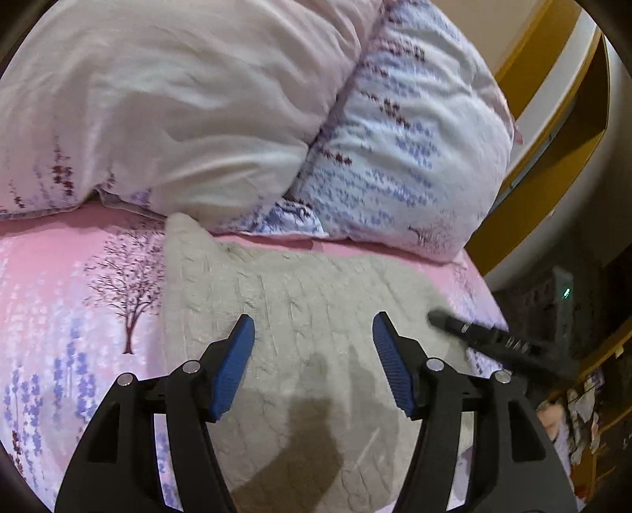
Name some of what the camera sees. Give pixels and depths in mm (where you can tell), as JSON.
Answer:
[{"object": "beige knit garment", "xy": [300, 300], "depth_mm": 166}, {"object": "pink sheet", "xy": [79, 253]}, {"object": "pillows", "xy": [198, 111], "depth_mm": 129}]

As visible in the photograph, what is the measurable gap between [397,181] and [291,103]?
6.21 inches

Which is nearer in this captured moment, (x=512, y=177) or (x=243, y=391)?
(x=243, y=391)

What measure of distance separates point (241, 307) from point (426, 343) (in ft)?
0.519

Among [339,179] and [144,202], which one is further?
[339,179]

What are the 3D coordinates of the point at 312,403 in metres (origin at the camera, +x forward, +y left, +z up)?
(0.122, 0.001, -0.084)

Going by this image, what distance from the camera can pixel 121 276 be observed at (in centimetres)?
14.5

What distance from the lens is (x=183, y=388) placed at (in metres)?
0.061

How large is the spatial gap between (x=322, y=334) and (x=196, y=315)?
0.082 m

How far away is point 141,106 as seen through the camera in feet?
0.335

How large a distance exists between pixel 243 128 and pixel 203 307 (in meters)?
0.137

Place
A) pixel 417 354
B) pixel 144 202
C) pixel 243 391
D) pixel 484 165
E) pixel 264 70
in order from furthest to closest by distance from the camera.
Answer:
pixel 484 165, pixel 144 202, pixel 264 70, pixel 243 391, pixel 417 354

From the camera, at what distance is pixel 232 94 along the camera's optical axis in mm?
135

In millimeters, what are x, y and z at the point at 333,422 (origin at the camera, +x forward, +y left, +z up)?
(119, -11, -98)

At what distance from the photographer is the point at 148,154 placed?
132mm

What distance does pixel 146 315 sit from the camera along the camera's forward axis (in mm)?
139

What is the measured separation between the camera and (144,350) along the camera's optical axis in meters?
0.123

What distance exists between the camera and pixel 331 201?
0.272 metres
